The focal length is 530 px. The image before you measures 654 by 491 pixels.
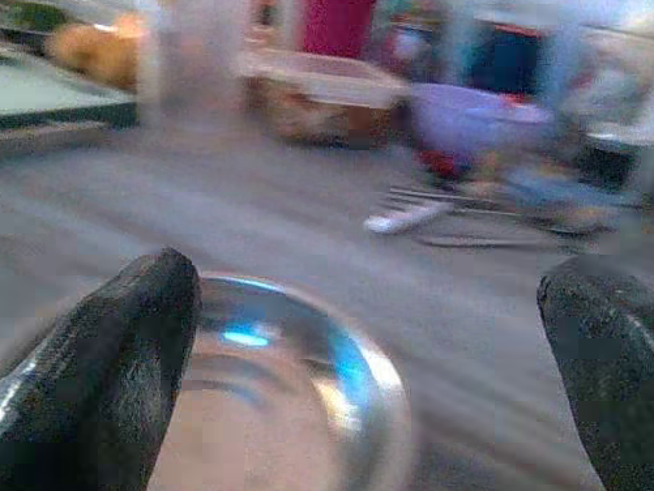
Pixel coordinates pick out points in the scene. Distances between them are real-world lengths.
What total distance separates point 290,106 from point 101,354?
46.8cm

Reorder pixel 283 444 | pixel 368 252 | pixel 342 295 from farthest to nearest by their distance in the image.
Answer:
pixel 368 252 → pixel 342 295 → pixel 283 444

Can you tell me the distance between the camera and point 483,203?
0.447m

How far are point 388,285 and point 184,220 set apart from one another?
136 mm

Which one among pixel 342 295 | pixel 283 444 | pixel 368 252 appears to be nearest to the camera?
pixel 283 444

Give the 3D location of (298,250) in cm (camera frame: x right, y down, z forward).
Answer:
(-1.8, 0.3, 32.7)

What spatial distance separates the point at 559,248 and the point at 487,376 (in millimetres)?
186

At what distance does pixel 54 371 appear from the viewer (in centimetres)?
6.2

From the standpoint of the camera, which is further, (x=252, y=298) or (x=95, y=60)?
(x=95, y=60)

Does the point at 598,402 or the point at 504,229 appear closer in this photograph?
the point at 598,402

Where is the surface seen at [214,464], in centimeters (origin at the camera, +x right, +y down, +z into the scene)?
(-3.8, 7.4, 17.9)

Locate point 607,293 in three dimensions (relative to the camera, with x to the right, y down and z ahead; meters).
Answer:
(0.042, 0.007, 0.079)

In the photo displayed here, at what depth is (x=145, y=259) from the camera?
95 mm

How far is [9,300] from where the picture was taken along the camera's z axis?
9.43 inches

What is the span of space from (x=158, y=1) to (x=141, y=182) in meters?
0.148

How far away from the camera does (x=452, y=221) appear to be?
40.8 centimetres

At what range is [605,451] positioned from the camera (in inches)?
3.06

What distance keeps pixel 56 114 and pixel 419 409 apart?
1.269 ft

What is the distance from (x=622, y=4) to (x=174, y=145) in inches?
19.11

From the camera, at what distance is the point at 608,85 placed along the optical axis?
0.551 meters

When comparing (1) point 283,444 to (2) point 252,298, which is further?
(2) point 252,298

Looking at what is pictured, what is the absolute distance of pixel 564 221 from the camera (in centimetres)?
43.1

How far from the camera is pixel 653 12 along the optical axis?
0.539m
